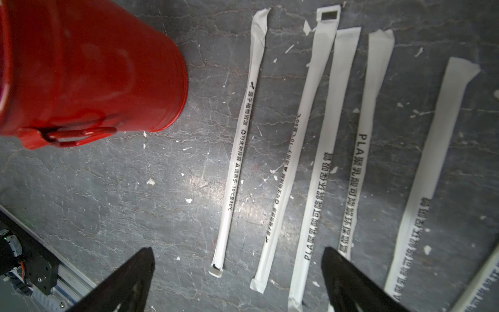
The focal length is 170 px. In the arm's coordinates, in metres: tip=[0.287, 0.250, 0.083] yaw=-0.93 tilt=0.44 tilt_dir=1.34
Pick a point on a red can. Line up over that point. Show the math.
Red can: pixel (94, 73)
Where the gripper would land: (264, 204)
Error right in the picture ~ -0.079 m
Error up in the picture ~ 0.091 m
Picture right, in the arm's axes = (cos(yaw), sin(yaw)) = (cos(-0.93), sin(-0.93)) = (0.598, -0.802)
Picture up, in the arm's axes = (-sin(yaw), cos(yaw)) = (0.802, 0.598)
Move = error right * picture right + error up * picture up = -0.079 * (0.598, -0.802) + 0.091 * (0.802, 0.598) = (0.026, 0.118) m
Target = tip + move = (0.287, 0.250) + (0.026, 0.118) = (0.313, 0.368) m
Distance to move = sqrt(0.026**2 + 0.118**2) = 0.121 m
Already lined up (within 0.02 m)? 0.121 >= 0.02, so no
